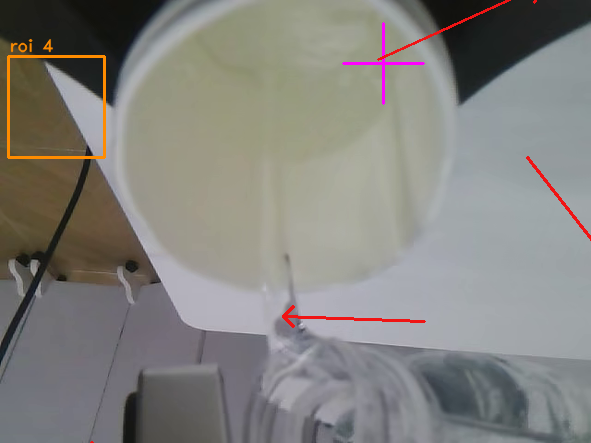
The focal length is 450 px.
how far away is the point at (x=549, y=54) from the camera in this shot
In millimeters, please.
194 millimeters.
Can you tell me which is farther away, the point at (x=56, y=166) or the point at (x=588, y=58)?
The point at (x=56, y=166).
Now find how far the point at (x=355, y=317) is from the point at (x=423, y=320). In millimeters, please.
64 millimeters.
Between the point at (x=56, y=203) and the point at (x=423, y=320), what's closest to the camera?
The point at (x=423, y=320).
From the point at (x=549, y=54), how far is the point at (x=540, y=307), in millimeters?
261 millimeters.
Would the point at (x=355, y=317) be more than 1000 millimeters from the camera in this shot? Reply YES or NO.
NO.
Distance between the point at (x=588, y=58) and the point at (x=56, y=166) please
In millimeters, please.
1388 millimeters.
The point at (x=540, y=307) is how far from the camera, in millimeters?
391 millimeters.
